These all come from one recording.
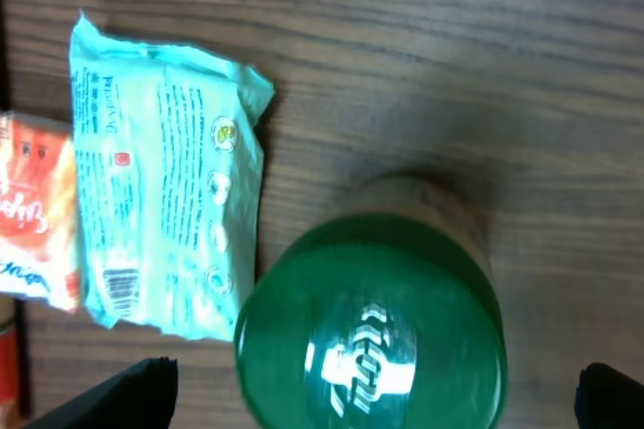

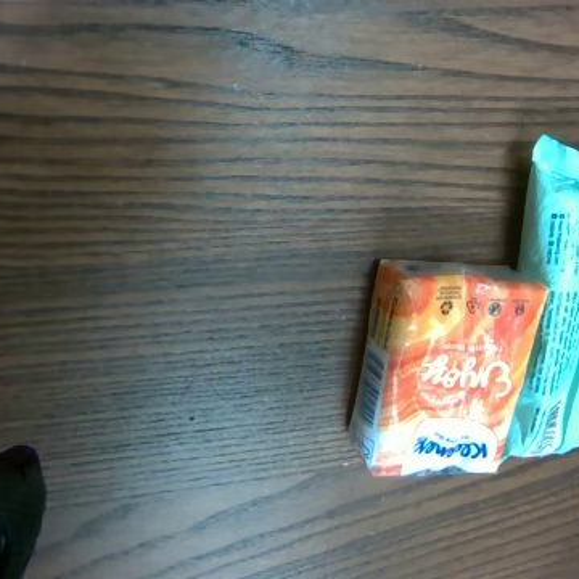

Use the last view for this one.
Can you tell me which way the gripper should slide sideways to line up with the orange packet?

right

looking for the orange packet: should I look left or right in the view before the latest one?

left

